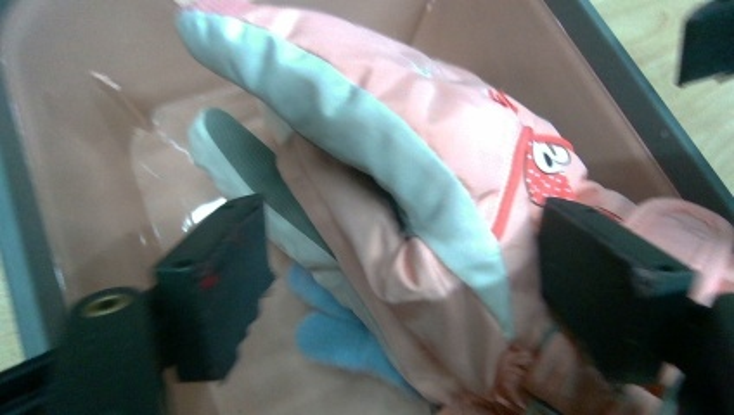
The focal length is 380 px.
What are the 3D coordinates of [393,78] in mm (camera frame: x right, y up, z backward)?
(6, 31, -88)

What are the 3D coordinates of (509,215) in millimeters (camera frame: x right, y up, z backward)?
(34, -2, -89)

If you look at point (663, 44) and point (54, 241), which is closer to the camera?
point (54, 241)

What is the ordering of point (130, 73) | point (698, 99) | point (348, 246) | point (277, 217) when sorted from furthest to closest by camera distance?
point (698, 99) > point (130, 73) > point (277, 217) > point (348, 246)

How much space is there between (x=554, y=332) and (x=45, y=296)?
0.381ft

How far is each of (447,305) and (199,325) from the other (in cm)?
5.1

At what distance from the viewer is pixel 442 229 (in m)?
0.084

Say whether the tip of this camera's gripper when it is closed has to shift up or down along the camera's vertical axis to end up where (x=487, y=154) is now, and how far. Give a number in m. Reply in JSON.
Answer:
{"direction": "up", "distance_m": 0.020}

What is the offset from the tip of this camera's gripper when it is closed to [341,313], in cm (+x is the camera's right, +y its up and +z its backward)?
(-2.0, -3.8, -4.7)

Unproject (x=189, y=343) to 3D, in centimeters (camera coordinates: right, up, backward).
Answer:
(-3.1, -2.3, -6.4)

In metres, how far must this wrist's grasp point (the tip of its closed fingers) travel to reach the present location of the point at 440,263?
0.030

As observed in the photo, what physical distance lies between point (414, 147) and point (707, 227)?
8.0cm

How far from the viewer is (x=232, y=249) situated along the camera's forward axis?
0.248 feet

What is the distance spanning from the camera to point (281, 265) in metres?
0.169

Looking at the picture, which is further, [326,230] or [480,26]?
[480,26]

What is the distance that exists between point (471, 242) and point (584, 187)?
41mm

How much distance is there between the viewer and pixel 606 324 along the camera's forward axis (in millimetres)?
69

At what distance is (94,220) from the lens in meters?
0.121

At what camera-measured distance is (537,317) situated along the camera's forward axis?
3.43 inches

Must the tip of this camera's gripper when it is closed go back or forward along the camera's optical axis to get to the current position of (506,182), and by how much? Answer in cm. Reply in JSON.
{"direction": "back", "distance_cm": 2.4}

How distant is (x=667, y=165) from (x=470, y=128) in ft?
0.309

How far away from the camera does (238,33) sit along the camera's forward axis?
0.077 m

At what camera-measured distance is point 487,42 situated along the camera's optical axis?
0.184m

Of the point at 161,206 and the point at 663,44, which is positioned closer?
the point at 161,206

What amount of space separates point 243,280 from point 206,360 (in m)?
0.019

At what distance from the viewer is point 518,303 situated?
0.088m

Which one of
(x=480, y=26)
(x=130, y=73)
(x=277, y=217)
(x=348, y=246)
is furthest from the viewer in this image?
(x=480, y=26)
